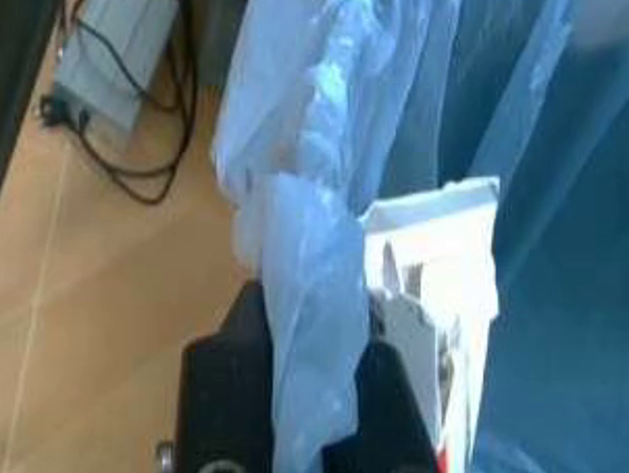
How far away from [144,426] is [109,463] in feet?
0.21

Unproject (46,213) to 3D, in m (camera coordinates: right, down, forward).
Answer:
(-0.394, -0.026, 0.962)

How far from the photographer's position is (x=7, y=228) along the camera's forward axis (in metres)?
0.92

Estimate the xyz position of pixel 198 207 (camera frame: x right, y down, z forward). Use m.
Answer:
(-0.191, -0.034, 1.106)

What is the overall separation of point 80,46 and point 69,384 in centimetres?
42.0

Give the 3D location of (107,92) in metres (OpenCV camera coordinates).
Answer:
(-0.328, -0.169, 1.053)

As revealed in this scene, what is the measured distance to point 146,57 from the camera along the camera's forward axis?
111.8 cm

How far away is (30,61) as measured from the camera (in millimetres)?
445

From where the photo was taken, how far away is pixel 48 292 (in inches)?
36.04

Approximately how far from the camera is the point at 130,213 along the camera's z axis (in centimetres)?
103.5

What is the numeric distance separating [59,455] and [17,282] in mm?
197

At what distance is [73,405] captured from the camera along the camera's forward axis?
0.87 m

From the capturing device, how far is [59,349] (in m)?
0.89

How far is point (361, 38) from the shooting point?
0.12 meters

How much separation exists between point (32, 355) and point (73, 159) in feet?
0.85

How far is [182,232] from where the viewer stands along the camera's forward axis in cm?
106.9
